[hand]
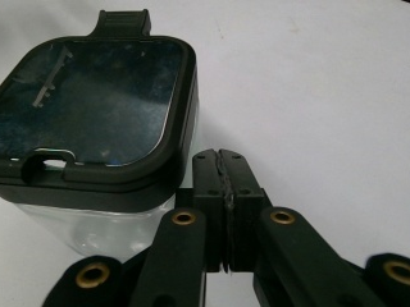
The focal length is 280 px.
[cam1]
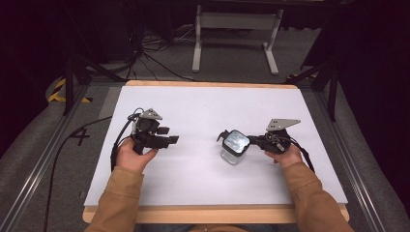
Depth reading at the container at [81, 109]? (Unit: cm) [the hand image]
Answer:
9.1
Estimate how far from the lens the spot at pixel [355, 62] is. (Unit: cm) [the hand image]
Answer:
24.2
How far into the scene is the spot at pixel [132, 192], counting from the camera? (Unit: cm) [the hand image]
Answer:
8.1
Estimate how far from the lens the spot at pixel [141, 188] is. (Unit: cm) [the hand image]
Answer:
8.1
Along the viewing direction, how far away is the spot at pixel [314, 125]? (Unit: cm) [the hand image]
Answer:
19.9
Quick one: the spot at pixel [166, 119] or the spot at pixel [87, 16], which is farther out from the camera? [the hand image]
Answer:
spot at pixel [87, 16]
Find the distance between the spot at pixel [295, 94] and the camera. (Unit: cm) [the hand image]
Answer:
22.0
